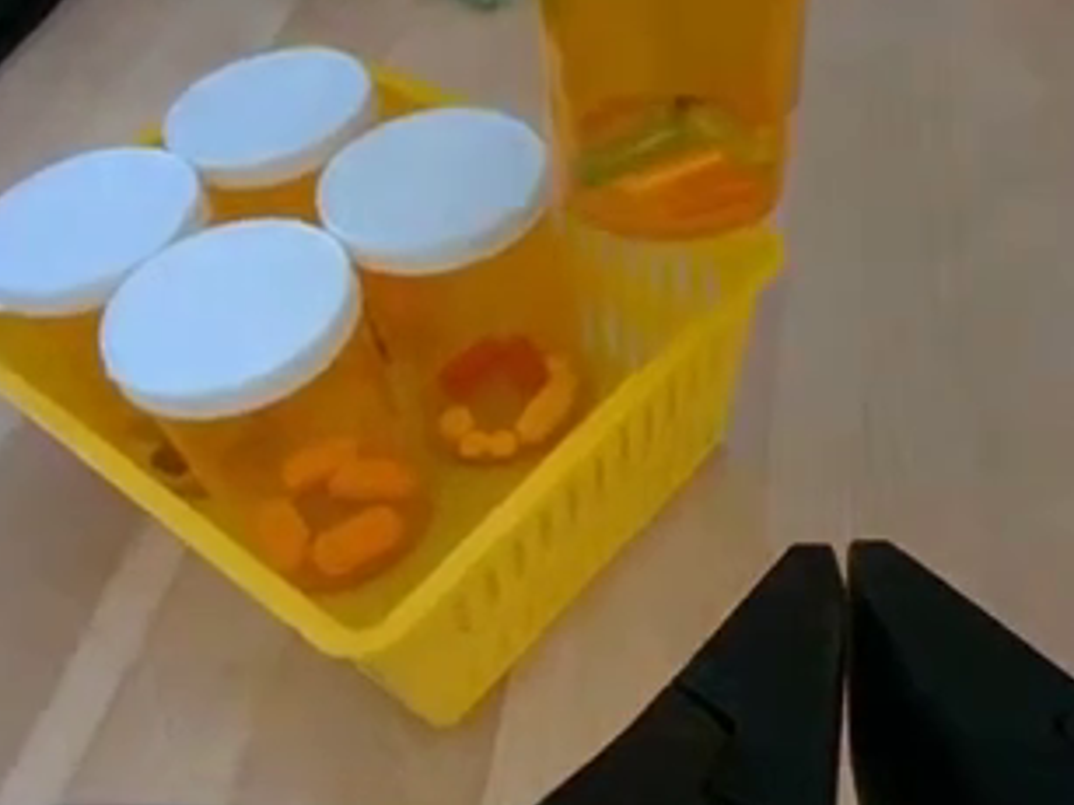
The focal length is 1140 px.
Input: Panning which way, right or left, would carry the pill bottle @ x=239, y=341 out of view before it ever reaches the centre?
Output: right
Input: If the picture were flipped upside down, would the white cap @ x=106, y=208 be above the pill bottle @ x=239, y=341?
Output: no
